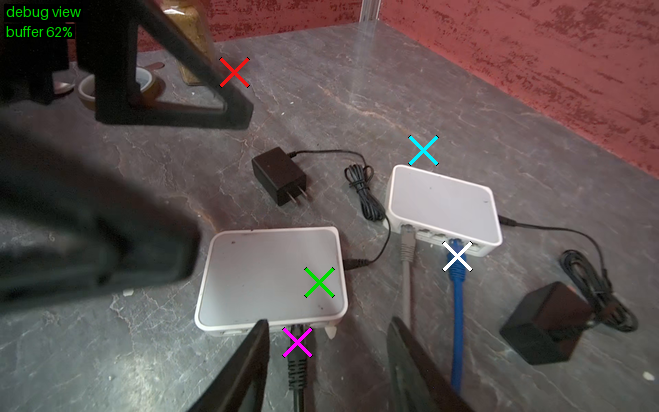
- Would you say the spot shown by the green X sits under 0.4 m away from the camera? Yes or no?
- Yes.
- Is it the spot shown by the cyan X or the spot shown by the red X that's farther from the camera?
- The spot shown by the red X.
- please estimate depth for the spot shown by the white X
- 0.202 m.
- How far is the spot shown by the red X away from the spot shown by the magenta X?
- 0.388 m.
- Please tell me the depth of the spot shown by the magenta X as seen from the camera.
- 0.155 m.
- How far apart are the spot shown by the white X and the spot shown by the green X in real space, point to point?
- 0.123 m.
